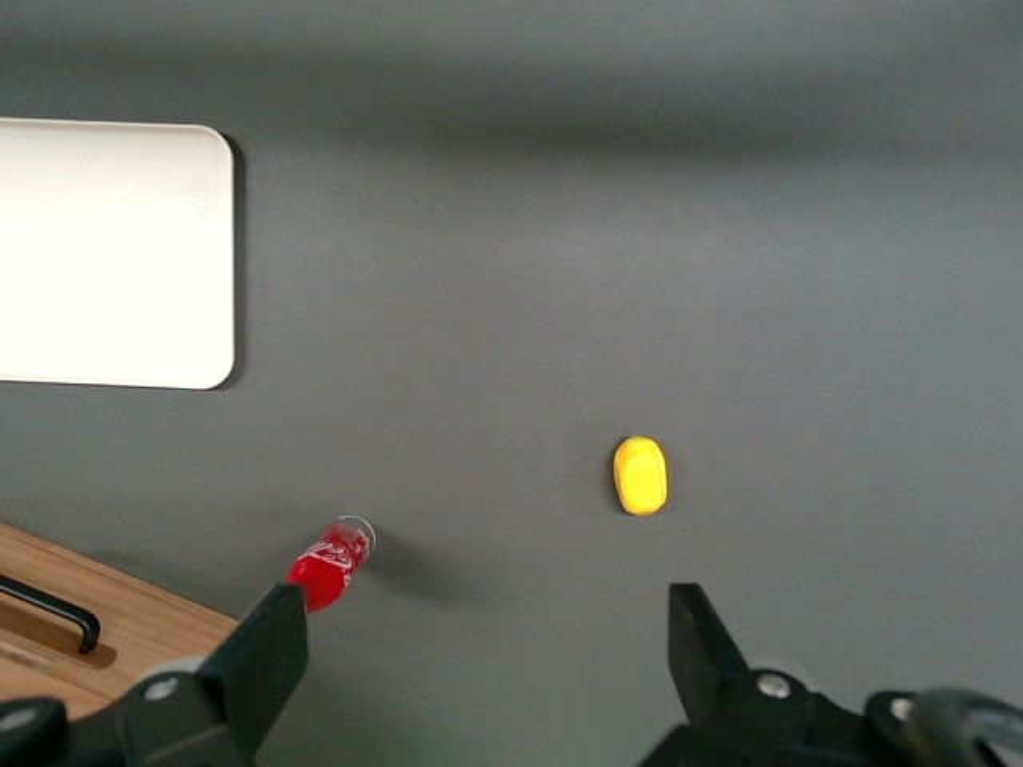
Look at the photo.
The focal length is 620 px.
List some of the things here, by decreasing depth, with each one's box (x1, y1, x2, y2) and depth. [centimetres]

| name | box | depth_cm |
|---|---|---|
| white rectangular tray | [0, 118, 235, 390] | 63.3 |
| yellow computer mouse | [614, 436, 668, 516] | 60.7 |
| wooden drawer box | [0, 524, 235, 717] | 60.4 |
| red soda bottle | [286, 516, 376, 614] | 54.2 |

